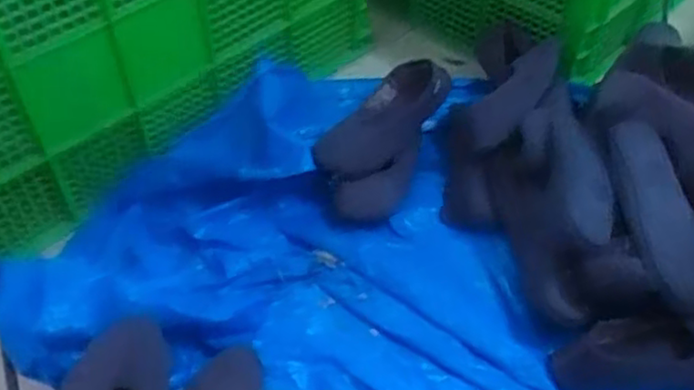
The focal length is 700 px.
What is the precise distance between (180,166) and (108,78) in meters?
0.171

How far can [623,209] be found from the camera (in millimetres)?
885

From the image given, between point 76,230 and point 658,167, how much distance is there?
2.677 feet

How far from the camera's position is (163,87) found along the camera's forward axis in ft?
3.411

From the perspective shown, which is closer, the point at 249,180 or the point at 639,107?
the point at 639,107

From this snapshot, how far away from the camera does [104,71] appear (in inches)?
37.29

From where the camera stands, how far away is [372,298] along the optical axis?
975 millimetres

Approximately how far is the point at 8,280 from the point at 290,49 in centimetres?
62.6

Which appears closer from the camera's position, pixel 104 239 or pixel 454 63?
pixel 104 239

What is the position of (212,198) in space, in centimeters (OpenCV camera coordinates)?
(-20.1, 0.5, 105.4)

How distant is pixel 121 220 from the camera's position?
1.027 m

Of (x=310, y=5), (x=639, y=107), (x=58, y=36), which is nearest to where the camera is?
(x=58, y=36)

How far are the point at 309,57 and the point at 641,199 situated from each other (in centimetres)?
66.5

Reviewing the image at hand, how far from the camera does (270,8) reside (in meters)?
1.141

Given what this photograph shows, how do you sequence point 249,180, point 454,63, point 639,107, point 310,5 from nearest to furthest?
1. point 639,107
2. point 249,180
3. point 310,5
4. point 454,63

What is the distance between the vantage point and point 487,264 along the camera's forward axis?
995mm

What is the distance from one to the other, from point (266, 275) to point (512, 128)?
1.432 ft

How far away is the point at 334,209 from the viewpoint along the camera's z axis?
1.062 m

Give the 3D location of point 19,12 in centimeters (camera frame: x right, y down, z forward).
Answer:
(-38.0, -21.2, 81.8)

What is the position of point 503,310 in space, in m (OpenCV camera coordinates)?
(0.209, 0.154, 0.942)

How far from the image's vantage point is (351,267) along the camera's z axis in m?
1.002

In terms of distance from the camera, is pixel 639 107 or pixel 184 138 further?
pixel 184 138

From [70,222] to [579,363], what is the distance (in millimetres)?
745
